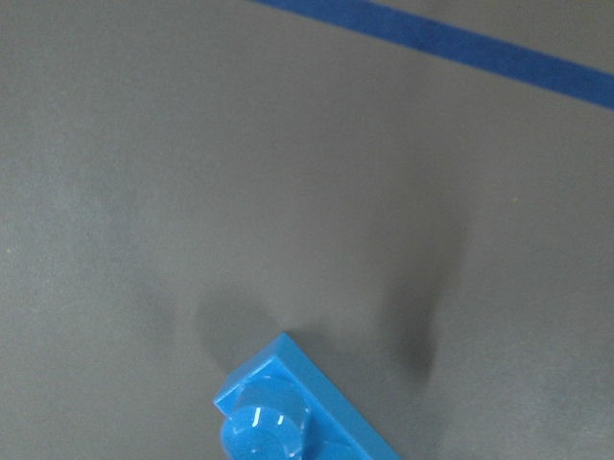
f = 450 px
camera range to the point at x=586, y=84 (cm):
14.5
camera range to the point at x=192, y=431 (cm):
19.5
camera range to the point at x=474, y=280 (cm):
16.4
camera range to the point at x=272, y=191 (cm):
16.7
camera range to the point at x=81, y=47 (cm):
16.3
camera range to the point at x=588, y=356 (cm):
16.6
